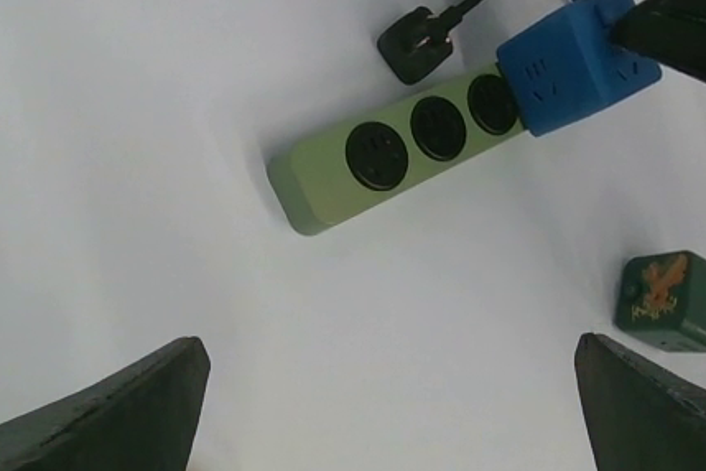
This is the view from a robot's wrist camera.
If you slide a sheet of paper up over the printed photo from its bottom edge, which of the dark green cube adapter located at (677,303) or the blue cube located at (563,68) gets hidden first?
the dark green cube adapter
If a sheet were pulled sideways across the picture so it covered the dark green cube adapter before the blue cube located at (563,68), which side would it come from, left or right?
right
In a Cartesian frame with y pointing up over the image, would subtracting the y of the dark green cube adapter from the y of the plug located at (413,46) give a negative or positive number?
positive
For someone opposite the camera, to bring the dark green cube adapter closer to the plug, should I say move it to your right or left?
right
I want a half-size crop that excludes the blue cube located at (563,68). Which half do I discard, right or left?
right
